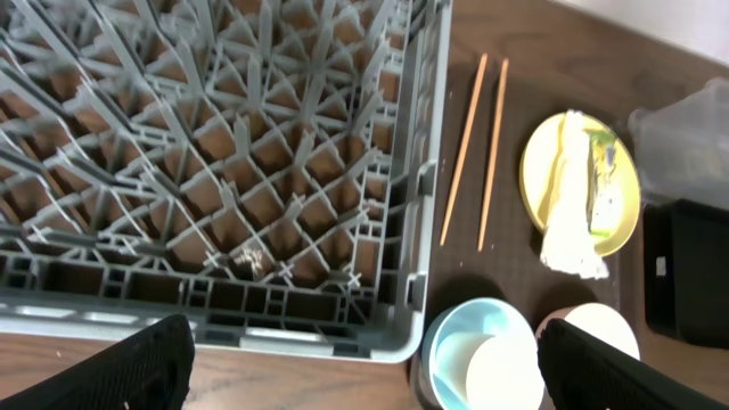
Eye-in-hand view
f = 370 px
Operator: Distance from the jaw tips to the yellow plate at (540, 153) along the approach axis?
Robot: 378 mm
Operator: What depth does the camera see the grey dish rack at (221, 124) at?
Robot: 361 mm
Operator: How far apart sideways are the gripper tips and the grey dish rack, and in what direction?
Robot: 143 mm to the left
Operator: Which way should I jog the tool to line it up with the yellow plate, left or right?
Robot: Right
